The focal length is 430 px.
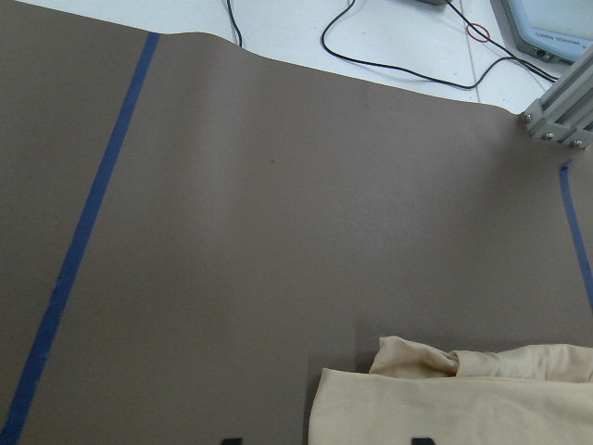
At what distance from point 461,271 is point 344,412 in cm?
14.7

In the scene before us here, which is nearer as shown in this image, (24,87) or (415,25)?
(24,87)

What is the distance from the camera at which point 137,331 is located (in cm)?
26.6

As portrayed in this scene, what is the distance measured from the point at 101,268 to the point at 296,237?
0.135 metres

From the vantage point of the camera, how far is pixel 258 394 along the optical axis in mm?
264

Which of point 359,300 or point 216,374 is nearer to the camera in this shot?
point 216,374

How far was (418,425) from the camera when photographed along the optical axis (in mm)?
275

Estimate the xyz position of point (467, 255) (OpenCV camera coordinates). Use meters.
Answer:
(0.138, 0.024, 0.348)

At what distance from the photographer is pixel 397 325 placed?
0.306 metres

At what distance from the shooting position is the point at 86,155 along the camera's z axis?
314 millimetres

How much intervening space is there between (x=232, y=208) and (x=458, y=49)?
1.691ft

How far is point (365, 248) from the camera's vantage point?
33.0 centimetres

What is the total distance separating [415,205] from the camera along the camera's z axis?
1.181 ft

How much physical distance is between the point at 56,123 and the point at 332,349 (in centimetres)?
26.0

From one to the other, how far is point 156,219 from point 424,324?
0.206 m

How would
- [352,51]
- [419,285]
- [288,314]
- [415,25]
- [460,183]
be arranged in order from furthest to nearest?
[415,25]
[352,51]
[460,183]
[419,285]
[288,314]

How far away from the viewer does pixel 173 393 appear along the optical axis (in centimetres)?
25.4

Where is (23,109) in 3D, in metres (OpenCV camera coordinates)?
(-0.204, -0.086, 0.320)

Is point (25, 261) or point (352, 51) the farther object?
point (352, 51)

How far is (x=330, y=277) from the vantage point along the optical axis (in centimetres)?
31.2

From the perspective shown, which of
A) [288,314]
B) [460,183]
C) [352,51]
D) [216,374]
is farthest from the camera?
[352,51]

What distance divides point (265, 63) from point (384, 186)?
16.0cm

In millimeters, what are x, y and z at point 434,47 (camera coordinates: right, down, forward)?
(206, -266, 646)
